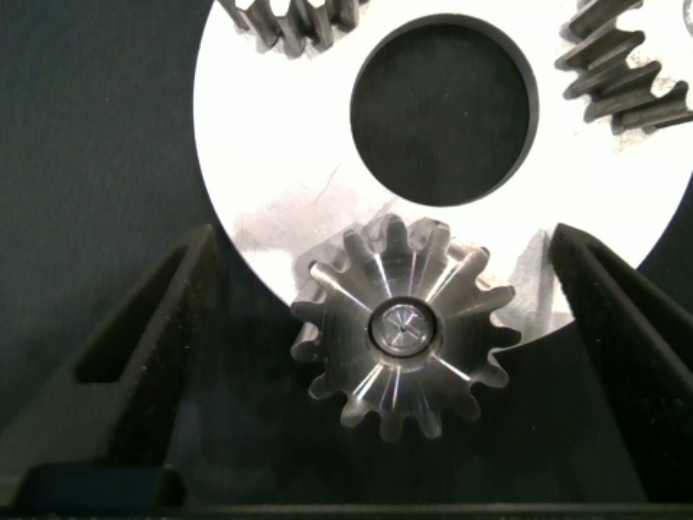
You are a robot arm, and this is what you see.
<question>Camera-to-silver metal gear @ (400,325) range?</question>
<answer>10.5 centimeters</answer>
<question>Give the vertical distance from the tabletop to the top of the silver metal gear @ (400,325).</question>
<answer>3.6 centimeters</answer>
